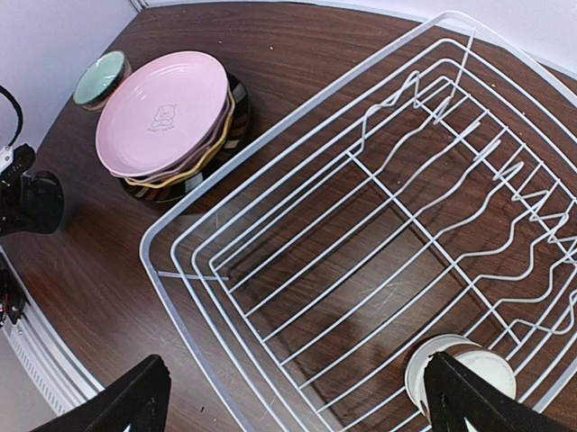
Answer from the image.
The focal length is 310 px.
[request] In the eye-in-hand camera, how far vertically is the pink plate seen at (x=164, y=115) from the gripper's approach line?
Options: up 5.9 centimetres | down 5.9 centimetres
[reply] up 5.9 centimetres
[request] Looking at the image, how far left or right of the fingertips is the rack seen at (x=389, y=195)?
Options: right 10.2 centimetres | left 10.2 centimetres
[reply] right 10.2 centimetres
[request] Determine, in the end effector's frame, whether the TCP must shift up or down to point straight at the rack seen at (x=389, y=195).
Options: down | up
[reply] down
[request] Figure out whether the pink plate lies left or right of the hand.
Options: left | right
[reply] left
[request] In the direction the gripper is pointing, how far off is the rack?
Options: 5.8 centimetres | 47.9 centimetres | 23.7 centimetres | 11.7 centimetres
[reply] 23.7 centimetres
